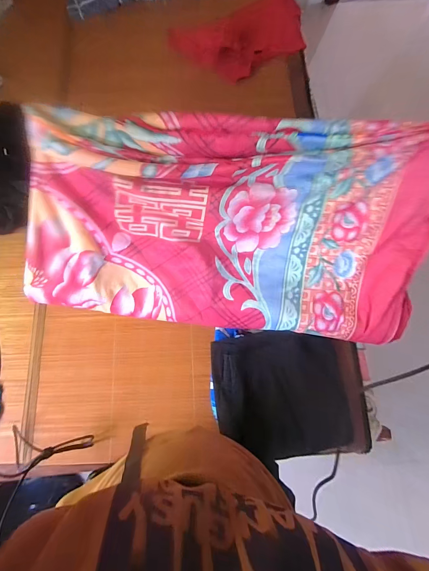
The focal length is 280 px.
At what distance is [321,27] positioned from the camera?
1.51 metres

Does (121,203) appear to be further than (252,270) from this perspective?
No

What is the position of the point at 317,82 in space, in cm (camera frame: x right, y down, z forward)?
(65.7, -131.1, 169.5)

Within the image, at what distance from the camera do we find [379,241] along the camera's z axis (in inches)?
21.42

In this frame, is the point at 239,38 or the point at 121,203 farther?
the point at 239,38

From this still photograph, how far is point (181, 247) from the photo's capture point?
582 mm

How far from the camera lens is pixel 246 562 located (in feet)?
0.72

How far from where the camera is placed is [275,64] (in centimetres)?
74.3

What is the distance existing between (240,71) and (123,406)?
944 millimetres

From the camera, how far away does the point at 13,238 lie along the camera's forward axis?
2.136ft

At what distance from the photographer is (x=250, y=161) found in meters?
0.46

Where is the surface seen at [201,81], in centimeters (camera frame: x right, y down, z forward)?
(-4.1, -62.4, 76.9)

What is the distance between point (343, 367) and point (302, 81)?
30.72 inches

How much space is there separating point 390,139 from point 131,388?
0.69 m

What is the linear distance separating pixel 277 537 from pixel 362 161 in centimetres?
49.5

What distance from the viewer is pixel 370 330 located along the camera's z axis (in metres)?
0.60

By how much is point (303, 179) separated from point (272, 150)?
0.278ft

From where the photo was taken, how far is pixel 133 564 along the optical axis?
0.20 m

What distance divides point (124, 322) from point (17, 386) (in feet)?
0.87

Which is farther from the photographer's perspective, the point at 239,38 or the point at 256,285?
the point at 239,38

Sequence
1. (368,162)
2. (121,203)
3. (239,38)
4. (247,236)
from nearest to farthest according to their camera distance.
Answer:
(368,162) → (121,203) → (247,236) → (239,38)

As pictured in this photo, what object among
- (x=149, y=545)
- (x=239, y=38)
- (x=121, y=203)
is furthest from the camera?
(x=239, y=38)

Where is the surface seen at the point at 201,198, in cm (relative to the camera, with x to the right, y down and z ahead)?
(-2.7, -16.9, 51.7)
